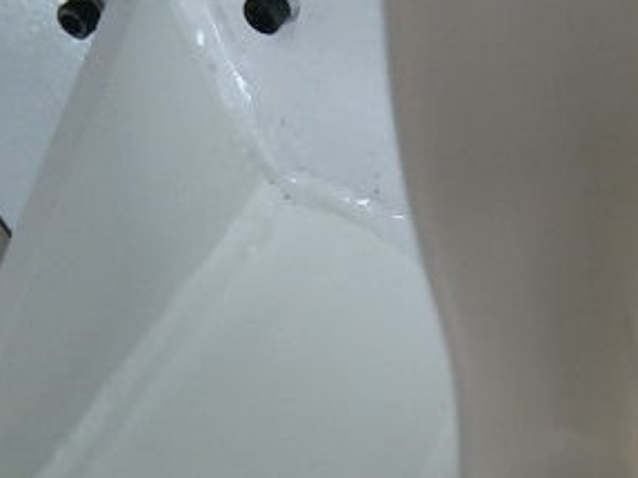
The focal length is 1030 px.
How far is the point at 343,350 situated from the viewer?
0.890 feet

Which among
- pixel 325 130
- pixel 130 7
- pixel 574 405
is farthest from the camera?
pixel 325 130

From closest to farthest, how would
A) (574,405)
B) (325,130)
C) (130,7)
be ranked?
1. (574,405)
2. (130,7)
3. (325,130)

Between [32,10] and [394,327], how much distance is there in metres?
0.131

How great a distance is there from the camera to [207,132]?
0.903 ft

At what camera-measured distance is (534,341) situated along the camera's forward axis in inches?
5.19

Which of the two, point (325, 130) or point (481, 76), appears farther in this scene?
point (325, 130)

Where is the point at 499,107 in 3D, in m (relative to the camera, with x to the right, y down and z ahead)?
(0.024, -0.018, 0.140)

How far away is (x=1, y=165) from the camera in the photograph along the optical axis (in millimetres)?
365

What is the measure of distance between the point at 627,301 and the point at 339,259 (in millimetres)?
155

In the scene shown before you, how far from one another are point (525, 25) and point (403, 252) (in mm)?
152

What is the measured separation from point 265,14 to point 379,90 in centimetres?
3.2

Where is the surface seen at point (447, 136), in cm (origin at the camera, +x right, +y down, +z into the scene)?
(1.8, -1.4, 14.5)

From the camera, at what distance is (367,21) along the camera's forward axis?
24.2cm

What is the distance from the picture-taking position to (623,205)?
13.7 cm

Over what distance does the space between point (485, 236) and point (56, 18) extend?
0.632ft

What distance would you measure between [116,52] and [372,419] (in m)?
0.107

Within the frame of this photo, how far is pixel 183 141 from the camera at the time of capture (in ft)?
0.880

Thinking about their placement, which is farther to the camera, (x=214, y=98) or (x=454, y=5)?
(x=214, y=98)

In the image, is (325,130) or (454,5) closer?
(454,5)

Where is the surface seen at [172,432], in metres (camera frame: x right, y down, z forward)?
(-0.036, 0.047, 0.254)

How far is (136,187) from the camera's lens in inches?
10.08

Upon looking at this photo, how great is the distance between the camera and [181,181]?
0.269 meters
